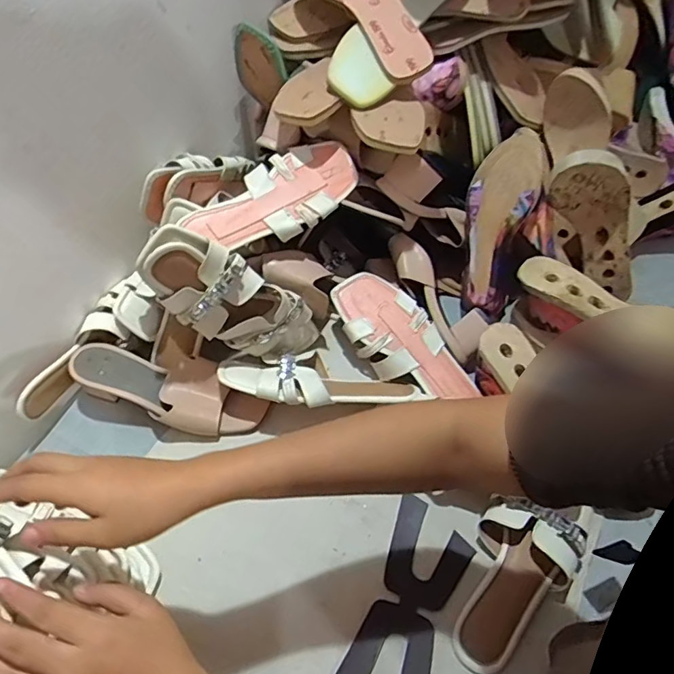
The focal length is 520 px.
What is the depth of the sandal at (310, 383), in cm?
63.6
